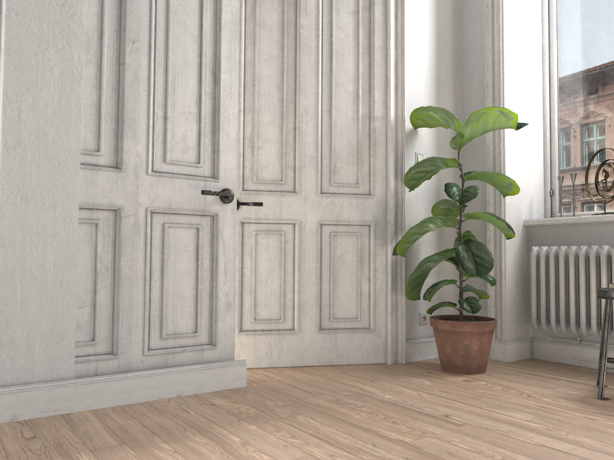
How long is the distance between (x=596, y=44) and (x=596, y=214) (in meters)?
1.19

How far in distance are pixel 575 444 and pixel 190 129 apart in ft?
7.10

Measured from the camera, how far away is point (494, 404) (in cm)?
244

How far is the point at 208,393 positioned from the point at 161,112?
139 cm

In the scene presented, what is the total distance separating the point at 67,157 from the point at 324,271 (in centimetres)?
164

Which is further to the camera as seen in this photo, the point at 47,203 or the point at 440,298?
the point at 440,298

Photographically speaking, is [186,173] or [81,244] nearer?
[81,244]

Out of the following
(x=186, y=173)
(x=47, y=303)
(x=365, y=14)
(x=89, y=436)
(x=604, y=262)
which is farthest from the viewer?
(x=365, y=14)

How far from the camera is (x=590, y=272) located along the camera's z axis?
3.15 metres

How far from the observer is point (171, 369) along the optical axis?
253cm

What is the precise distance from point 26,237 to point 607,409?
8.59 feet

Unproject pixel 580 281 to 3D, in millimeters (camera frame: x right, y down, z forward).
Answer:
(1643, 284, 3198)

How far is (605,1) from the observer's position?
3541 millimetres

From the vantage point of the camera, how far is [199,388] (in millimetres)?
2599

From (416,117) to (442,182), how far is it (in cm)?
53

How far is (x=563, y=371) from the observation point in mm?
3192

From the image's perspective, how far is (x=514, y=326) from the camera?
3.54m

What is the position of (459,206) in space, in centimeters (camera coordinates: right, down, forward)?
(95, -18, 332)

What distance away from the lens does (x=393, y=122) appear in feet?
11.3

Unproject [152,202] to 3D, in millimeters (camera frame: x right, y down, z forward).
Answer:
(-738, -152, 2543)

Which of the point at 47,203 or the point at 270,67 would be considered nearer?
the point at 47,203

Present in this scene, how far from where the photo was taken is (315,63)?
3360mm

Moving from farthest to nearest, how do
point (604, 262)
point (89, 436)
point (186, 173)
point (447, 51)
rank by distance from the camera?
point (447, 51) > point (604, 262) > point (186, 173) > point (89, 436)
